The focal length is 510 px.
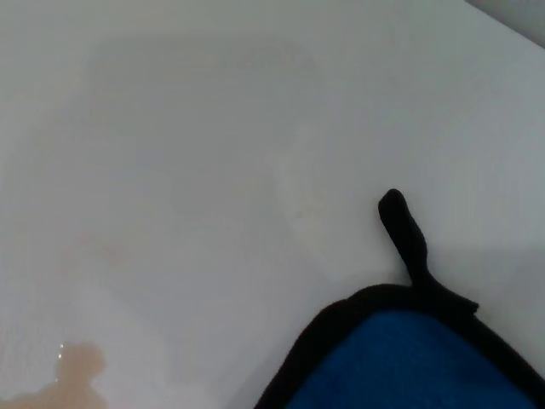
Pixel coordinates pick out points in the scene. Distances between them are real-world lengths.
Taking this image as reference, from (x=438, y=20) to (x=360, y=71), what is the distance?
56mm

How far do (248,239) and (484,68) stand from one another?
0.506 feet

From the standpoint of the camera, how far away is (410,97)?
10.35 inches

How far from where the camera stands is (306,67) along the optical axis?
0.263 metres

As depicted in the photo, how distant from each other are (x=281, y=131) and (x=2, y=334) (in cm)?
14.8

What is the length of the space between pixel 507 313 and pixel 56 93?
22.8cm

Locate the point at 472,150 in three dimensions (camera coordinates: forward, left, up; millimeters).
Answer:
(253, -94, 27)

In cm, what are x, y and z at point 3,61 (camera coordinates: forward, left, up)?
(25.0, 13.2, 6.9)

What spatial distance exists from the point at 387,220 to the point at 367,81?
7.6 cm

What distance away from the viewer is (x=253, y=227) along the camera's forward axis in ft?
0.758

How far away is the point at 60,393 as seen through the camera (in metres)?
0.203

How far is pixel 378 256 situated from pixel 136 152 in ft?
0.396

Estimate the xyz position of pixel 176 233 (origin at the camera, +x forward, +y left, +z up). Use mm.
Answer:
(228, 45, -12)

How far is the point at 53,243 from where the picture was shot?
0.223 meters

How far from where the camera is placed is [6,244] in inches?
8.73

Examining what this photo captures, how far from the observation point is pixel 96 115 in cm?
24.4

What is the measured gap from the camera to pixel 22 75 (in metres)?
0.249

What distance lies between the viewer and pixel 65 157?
23.7cm
